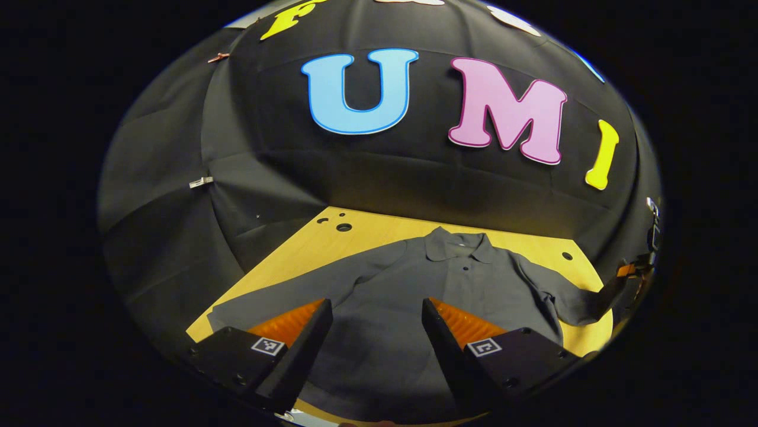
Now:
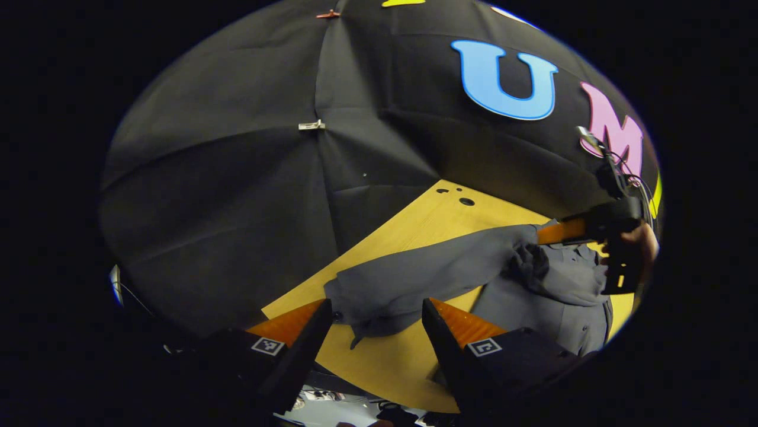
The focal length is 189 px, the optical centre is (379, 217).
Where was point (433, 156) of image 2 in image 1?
[314, 187]
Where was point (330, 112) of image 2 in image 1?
[215, 164]
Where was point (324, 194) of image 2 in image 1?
[226, 239]
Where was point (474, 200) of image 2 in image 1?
[353, 224]
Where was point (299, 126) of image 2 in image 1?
[190, 184]
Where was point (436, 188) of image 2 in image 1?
[317, 219]
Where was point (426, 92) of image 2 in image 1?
[286, 128]
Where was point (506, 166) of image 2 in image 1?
[376, 183]
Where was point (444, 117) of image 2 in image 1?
[306, 149]
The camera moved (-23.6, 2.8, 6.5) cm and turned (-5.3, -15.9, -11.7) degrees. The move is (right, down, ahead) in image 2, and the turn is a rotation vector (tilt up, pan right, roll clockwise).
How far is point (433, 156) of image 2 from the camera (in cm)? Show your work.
Match in image 1: (314, 187)
Lens distortion: too large to triangulate
Depth ≈ 66.6 cm
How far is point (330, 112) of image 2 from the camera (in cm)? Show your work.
Match in image 1: (215, 164)
Lens distortion: too large to triangulate
Depth ≈ 55.4 cm
